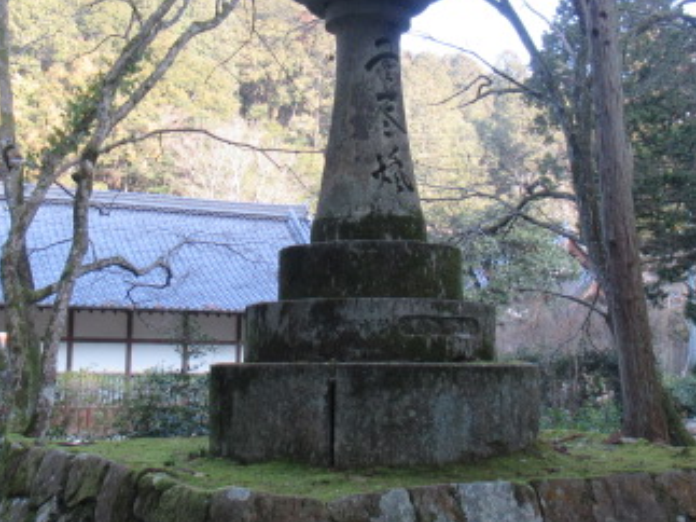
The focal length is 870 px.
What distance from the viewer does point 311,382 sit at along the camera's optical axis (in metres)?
4.10

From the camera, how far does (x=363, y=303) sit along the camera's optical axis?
4.38m

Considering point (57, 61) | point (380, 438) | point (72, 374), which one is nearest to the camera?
point (380, 438)

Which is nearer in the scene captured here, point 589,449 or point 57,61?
point 589,449

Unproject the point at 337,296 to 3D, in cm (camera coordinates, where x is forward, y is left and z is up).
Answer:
(455, 6, -18)

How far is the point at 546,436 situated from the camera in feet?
18.9

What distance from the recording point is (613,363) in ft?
57.6

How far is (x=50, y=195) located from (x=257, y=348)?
14.6 metres

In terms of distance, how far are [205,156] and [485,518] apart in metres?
19.8

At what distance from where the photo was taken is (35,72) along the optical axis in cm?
1418

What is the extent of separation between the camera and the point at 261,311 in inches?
184

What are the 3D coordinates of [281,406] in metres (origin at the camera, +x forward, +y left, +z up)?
(4.17, 0.32, -0.69)

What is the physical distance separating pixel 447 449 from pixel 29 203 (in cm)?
544

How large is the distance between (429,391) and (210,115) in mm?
12718

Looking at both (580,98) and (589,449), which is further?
(580,98)

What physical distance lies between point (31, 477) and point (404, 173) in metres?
2.78

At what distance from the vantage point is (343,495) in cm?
339

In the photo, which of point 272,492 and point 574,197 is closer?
point 272,492

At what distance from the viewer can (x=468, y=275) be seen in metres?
15.5

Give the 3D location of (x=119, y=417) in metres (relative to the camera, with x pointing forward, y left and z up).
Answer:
(11.63, 3.05, -2.07)

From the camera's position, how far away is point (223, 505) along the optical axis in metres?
3.20

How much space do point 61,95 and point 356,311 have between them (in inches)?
430

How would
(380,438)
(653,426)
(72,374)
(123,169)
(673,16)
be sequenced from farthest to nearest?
(123,169) → (72,374) → (673,16) → (653,426) → (380,438)
